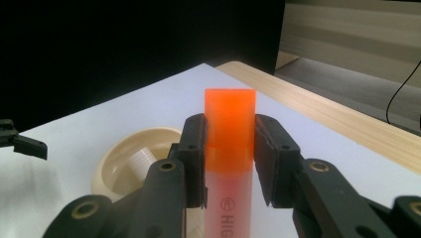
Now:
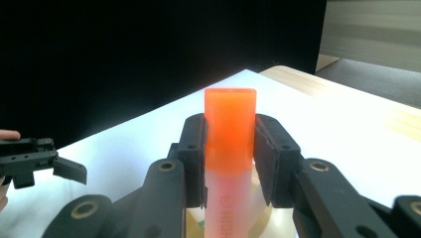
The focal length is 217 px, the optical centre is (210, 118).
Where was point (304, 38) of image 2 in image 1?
[265, 36]
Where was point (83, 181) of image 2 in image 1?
[44, 157]
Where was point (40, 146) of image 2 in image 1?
[0, 127]
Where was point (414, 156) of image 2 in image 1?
[319, 135]
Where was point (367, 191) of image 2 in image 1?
hidden
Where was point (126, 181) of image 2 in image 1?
[87, 161]
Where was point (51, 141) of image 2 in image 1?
[10, 121]
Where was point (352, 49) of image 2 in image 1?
[308, 49]
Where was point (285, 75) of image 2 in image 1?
[238, 70]
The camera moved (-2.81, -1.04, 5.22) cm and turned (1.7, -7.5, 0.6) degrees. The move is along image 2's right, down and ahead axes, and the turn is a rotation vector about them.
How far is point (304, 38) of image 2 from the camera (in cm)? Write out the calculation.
Match in image 1: (265, 36)
Lens distortion: small
Corrected for the turn = (265, 36) rotated by (-1.7, 7.5, -0.6) degrees = (295, 39)
Disparity in x = 295 - 304 = -9 px, too small to triangulate
Estimated depth ≈ 107.5 cm
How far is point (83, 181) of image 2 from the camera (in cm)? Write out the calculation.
Match in image 1: (44, 157)
Lens distortion: small
Corrected for the turn = (44, 157) rotated by (-1.7, 7.5, -0.6) degrees = (85, 162)
Disparity in y = 162 - 181 = -19 px
Pixels from centre = 162 - 118 = 44 px
Depth = (focal length * move down - pixels from centre * move ahead) / disparity = (217 * (-1.04) - 44 * 5.22) / (-19) = (-225.68 - 229.68) / (-19) = -455.36 / (-19) = 24.0 cm
